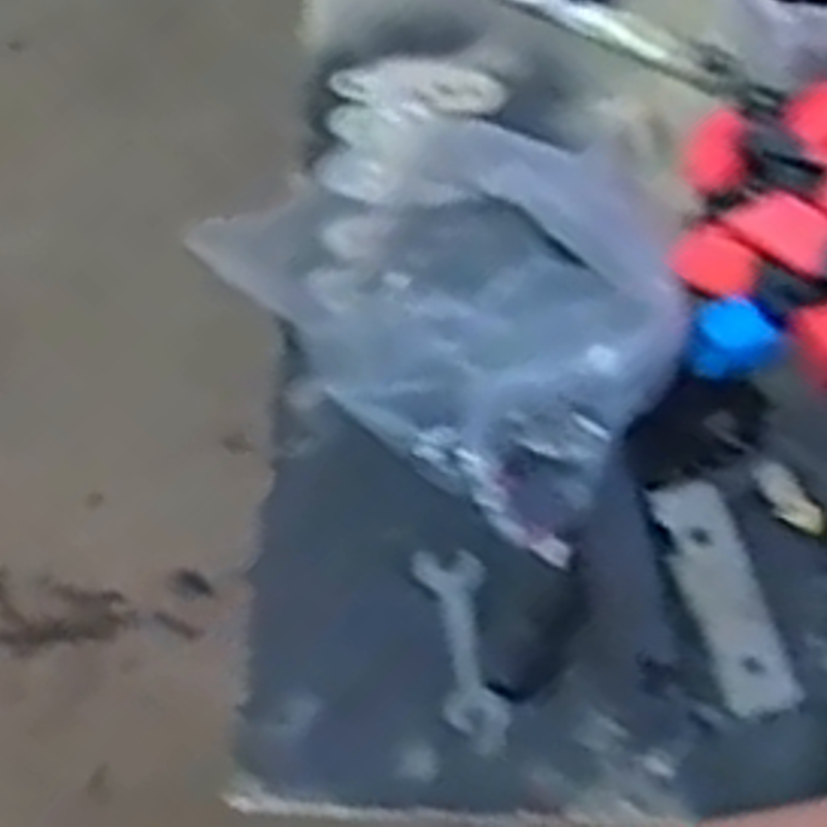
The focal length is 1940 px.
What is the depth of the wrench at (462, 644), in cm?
89.8
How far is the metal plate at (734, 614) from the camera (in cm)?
91.2
